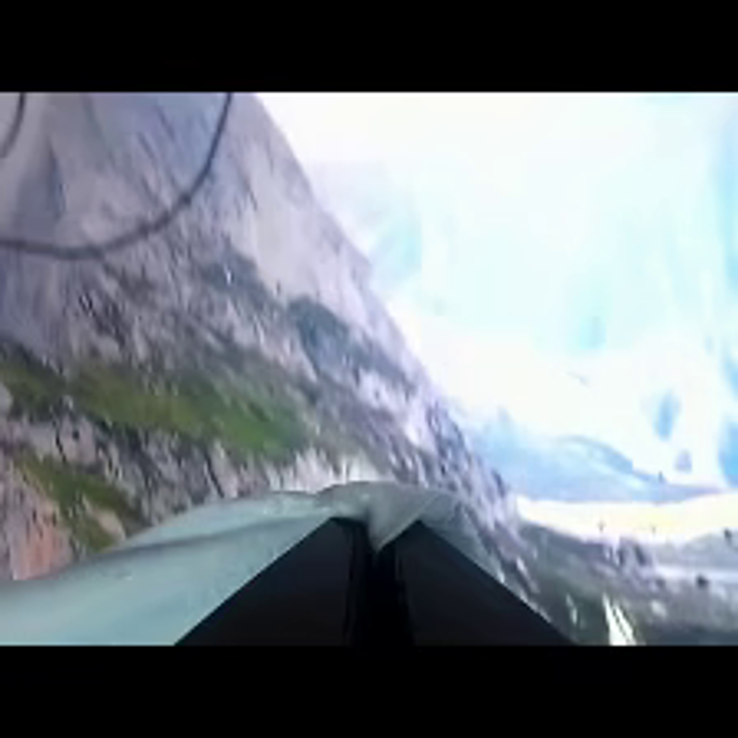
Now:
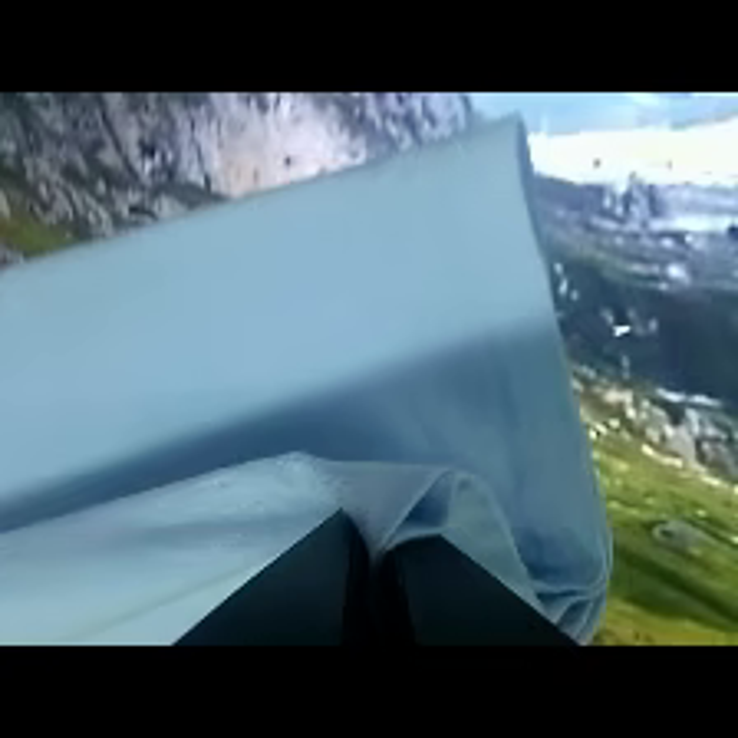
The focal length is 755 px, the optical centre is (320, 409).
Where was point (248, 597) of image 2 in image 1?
on the gripper
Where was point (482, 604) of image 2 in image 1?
on the gripper
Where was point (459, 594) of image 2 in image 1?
on the gripper
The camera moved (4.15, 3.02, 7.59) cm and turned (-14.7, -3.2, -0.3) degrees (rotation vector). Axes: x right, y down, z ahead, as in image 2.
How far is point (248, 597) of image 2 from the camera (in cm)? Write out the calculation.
Same point in image 1: it moves with the camera, so can't triangulate
Estimated depth ≈ 11.2 cm
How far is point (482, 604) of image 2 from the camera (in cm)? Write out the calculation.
Same point in image 1: it moves with the camera, so can't triangulate
Estimated depth ≈ 10.9 cm
